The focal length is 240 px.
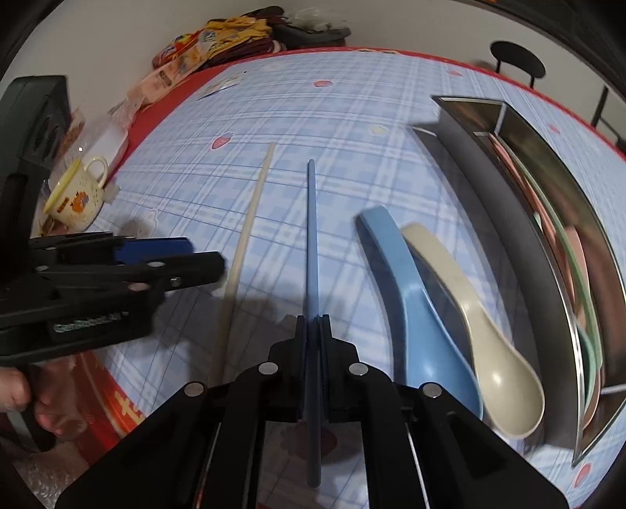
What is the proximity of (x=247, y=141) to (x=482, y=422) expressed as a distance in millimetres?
279

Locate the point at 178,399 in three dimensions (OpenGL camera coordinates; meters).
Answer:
(-0.042, -0.044, -0.058)

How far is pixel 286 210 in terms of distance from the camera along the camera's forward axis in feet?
0.57

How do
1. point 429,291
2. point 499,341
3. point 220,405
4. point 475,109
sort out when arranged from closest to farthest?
1. point 220,405
2. point 499,341
3. point 429,291
4. point 475,109

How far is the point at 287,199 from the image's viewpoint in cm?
17.7

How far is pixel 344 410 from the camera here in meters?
0.06

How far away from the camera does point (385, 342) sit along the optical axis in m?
0.12

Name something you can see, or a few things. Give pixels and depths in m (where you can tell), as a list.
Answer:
- beige spoon (489, 352): 0.093 m
- blue chopstick (312, 234): 0.159 m
- blue spoon (422, 313): 0.109 m
- dark stool (516, 62)
- long metal tray (465, 156): 0.146 m
- yellow-rimmed mug (78, 196)

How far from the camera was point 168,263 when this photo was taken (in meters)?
0.10

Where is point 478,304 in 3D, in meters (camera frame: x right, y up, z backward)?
(0.086, -0.022, -0.100)

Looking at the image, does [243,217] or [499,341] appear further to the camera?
[243,217]

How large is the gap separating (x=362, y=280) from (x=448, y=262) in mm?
51

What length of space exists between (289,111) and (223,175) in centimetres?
11.5

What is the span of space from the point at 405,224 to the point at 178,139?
324 mm

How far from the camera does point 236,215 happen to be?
0.18 metres

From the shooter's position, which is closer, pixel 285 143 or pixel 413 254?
pixel 413 254

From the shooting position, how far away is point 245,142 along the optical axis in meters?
0.23

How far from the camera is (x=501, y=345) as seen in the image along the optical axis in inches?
3.63
